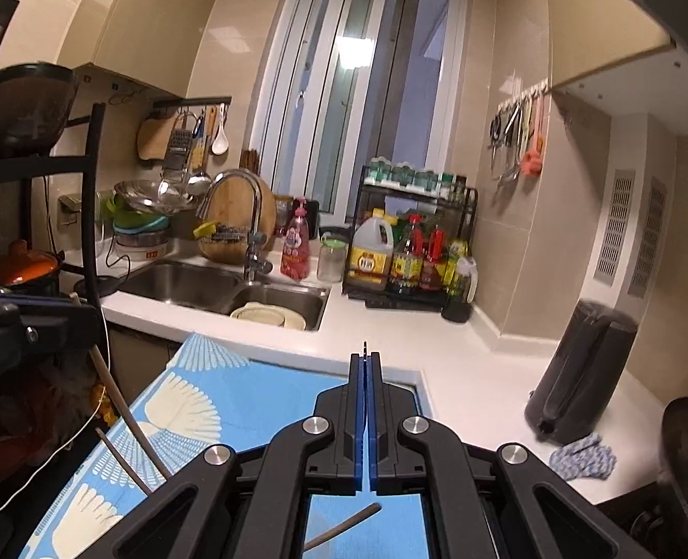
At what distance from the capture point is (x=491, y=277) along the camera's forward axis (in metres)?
0.848

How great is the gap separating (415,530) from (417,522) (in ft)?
0.047

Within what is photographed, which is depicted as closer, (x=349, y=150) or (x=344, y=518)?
(x=344, y=518)

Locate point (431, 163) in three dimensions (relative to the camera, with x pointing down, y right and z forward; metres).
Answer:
(-0.460, 0.339, 1.154)

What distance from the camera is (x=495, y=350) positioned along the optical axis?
2.456 feet

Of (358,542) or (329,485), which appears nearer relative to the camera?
(329,485)

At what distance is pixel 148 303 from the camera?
0.730 m

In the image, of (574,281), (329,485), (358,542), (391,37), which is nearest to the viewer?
(329,485)

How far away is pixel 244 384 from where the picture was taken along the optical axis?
0.568m

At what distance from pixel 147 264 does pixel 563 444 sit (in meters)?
1.336

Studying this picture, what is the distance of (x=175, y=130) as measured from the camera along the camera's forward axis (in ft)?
3.511

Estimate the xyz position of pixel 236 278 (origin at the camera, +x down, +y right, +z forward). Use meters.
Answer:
(-0.006, -0.383, 1.085)

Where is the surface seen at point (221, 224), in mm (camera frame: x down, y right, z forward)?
(-181, -403, 970)

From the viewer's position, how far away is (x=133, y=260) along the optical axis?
3.269 feet

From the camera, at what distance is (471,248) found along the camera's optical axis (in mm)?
1027

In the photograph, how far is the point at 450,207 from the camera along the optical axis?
102.7 cm

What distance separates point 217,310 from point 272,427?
1.586ft

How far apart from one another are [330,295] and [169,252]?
72.4 cm

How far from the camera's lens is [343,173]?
1202 millimetres

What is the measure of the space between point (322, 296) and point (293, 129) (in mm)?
702

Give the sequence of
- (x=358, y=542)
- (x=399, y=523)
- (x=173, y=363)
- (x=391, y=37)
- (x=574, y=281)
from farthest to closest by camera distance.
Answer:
(x=391, y=37) → (x=574, y=281) → (x=173, y=363) → (x=399, y=523) → (x=358, y=542)

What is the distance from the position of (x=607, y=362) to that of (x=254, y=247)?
3.380 ft
